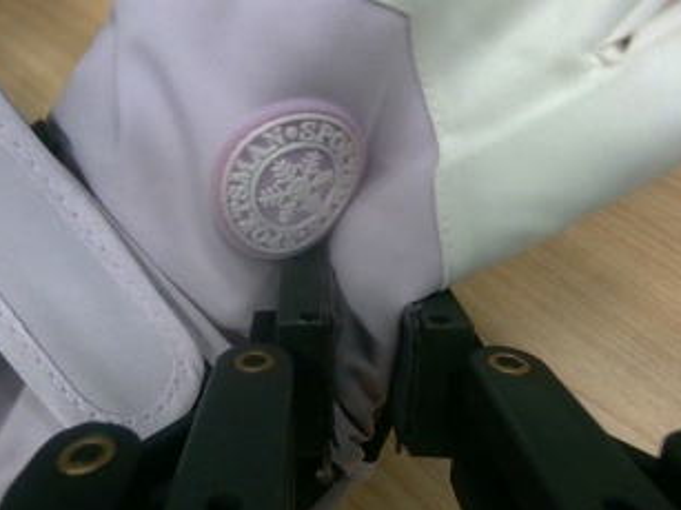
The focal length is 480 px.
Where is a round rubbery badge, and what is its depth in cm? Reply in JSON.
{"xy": [291, 167], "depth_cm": 7.3}
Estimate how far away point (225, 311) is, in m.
0.081
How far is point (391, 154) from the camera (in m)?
0.074
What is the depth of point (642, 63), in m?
0.069
